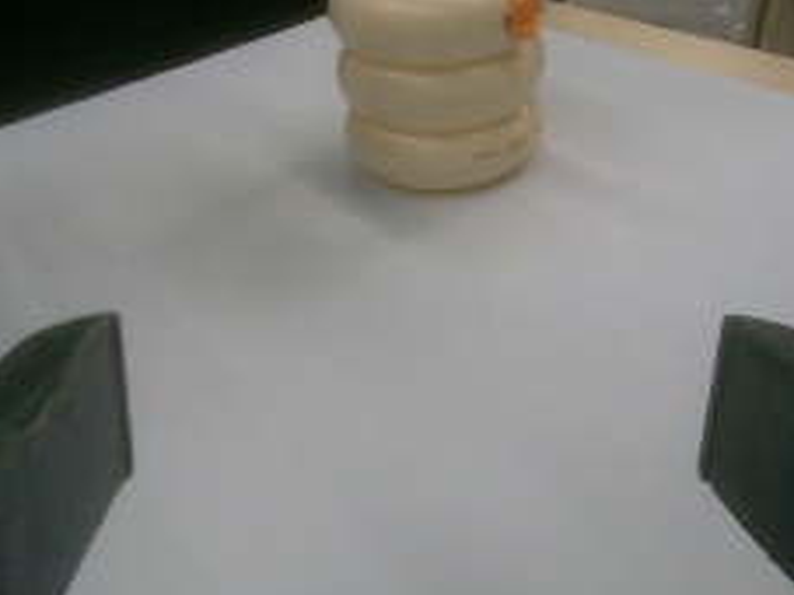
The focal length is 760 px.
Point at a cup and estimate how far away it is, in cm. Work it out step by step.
Pixel: (442, 64)
Edges: (337, 66), (543, 66)
Apparent size = 543 - 337 = 206 px
Real size ≈ 9.8 cm
Distance from the camera = focal length * real size / apparent size = 760 * 9.8 / 206 = 36.2 cm
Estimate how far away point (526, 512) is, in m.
0.23
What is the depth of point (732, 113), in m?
0.41
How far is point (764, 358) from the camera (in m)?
0.09
